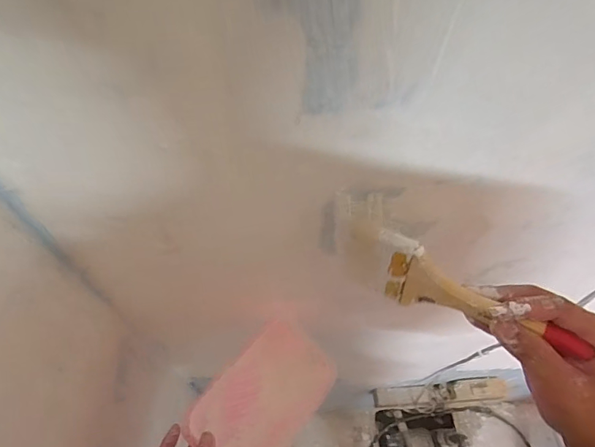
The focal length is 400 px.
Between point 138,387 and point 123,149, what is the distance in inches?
15.81

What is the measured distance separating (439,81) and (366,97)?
0.144 ft

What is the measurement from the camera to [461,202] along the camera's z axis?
1.212ft

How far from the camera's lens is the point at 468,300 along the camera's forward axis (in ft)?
1.06

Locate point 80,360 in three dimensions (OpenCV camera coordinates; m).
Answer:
(-0.230, 0.145, 0.411)

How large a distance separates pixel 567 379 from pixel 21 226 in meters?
0.43

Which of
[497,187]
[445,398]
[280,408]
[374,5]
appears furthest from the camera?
[445,398]

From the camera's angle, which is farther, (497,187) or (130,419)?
(130,419)

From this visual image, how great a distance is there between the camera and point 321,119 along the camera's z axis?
271 mm

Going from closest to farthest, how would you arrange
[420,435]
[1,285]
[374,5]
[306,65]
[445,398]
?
1. [374,5]
2. [306,65]
3. [1,285]
4. [445,398]
5. [420,435]

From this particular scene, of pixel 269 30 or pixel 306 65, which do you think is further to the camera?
pixel 306 65

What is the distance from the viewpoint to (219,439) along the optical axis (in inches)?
18.41

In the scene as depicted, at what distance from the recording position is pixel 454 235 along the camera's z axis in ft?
1.37

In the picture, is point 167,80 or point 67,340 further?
point 67,340

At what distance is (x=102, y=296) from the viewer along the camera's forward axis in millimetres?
467

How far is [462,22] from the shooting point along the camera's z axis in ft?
0.73

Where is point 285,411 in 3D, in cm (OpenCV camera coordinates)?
(-1.6, 23.1, 49.1)

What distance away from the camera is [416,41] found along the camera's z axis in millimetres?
232

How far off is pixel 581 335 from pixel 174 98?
0.32 metres

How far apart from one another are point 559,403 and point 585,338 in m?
0.05

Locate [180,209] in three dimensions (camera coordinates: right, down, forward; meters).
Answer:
(-0.101, -0.012, 0.341)

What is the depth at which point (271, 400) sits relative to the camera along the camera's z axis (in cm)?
50.3

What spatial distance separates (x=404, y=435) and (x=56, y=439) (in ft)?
3.84
